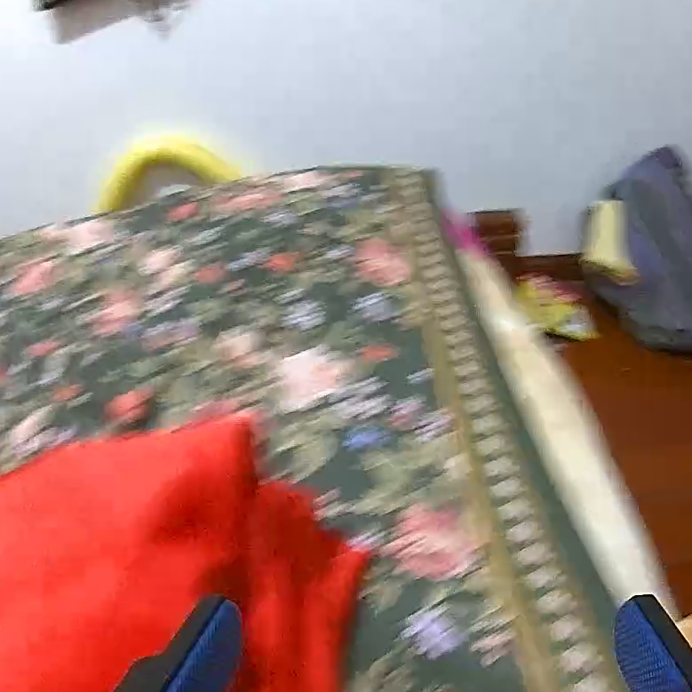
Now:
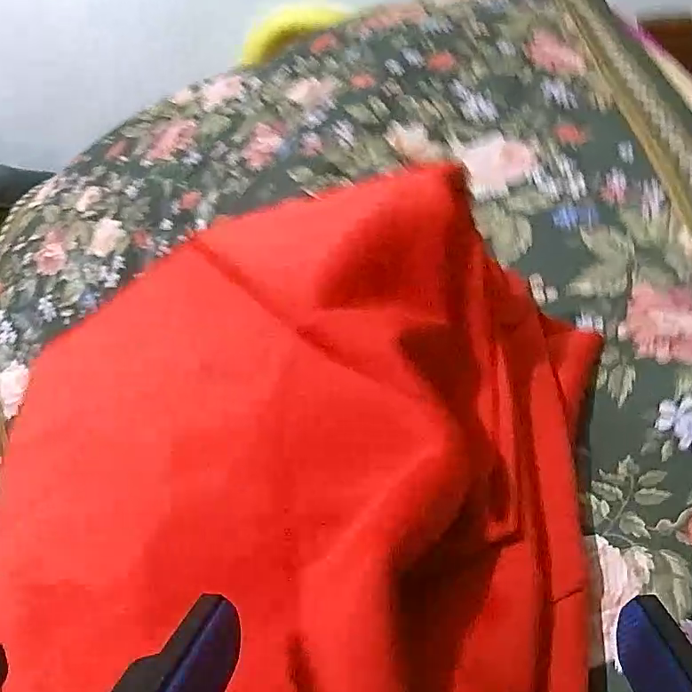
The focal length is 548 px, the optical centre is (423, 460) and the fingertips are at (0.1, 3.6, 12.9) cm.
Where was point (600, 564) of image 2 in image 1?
out of view
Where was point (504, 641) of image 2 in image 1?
out of view
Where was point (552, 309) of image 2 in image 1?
[337, 523]
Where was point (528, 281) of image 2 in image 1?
[317, 500]
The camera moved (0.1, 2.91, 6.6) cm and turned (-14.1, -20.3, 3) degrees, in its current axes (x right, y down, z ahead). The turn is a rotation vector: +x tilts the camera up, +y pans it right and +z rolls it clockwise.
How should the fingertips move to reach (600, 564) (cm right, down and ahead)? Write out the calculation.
Same point in image 1: out of view, so can't triangulate
Depth by eye ~ 14.7 cm
Right of the camera ~ 5.0 cm
Down from the camera ~ 2.9 cm
From the fingertips = (right, down, depth) - fingertips = (5.0, 2.9, 14.7) - (0.1, 3.6, 12.9) = (4.9, -0.7, 1.8) cm
Would closing now pinch that exact spot? no
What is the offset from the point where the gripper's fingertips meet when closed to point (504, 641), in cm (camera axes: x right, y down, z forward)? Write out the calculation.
Same point in image 1: out of view, so can't triangulate
Depth by eye ~ 12.6 cm
Right of the camera ~ 1.9 cm
Down from the camera ~ 4.4 cm
From the fingertips = (right, down, depth) - fingertips = (1.9, 4.4, 12.6) - (0.1, 3.6, 12.9) = (1.8, 0.8, -0.3) cm
Would closing now pinch that exact spot? yes
